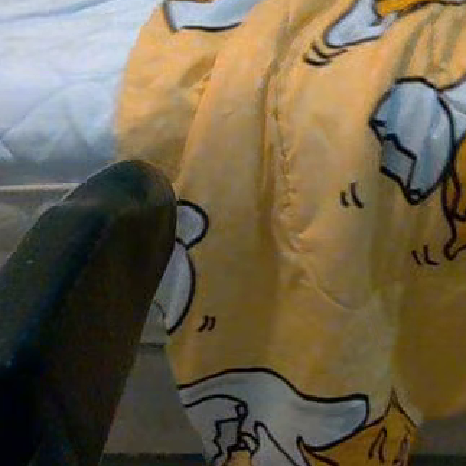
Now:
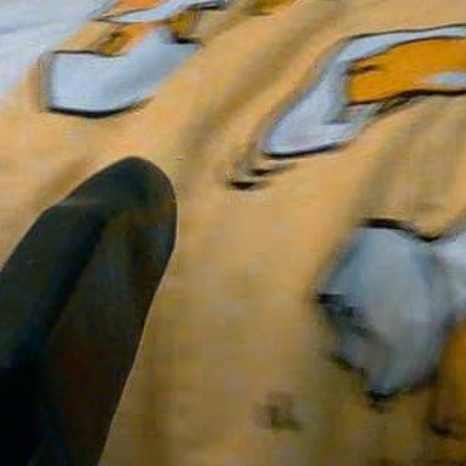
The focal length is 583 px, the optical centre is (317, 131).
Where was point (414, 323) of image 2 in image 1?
[432, 141]
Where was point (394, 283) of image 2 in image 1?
[419, 113]
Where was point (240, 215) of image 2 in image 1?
[317, 79]
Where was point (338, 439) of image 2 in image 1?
[388, 219]
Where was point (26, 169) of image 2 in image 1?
[170, 65]
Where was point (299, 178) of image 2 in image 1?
[352, 56]
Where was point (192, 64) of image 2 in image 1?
[269, 0]
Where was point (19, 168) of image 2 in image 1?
[164, 65]
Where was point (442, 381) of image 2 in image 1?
[453, 174]
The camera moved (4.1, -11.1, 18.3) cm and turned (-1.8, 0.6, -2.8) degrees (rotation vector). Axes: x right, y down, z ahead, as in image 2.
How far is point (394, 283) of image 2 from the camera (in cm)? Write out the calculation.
In image 1: (419, 113)
Lens distortion: small
Without the rotation = (419, 113) rotated by (1.8, -0.6, 2.8) degrees = (414, 100)
Parallax in y = 100 - 283 = -183 px
Pixels from centre = 100 - 131 = -31 px
Depth = (focal length * move down - pixels from centre * move ahead) / parallax = (583 * (-11.1) - (-31) * 18.3) / (-183) = (-6471.3 - (-567.3)) / (-183) = -5904 / (-183) = 32.3 cm
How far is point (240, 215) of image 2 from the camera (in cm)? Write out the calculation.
In image 1: (317, 79)
Lens distortion: small
Without the rotation = (317, 79) rotated by (1.8, -0.6, 2.8) degrees = (314, 60)
Parallax in y = 60 - 215 = -155 px
Pixels from centre = 60 - 131 = -71 px
Depth = (focal length * move down - pixels from centre * move ahead) / parallax = (583 * (-11.1) - (-71) * 18.3) / (-155) = (-6471.3 - (-1299.3)) / (-155) = -5172 / (-155) = 33.4 cm
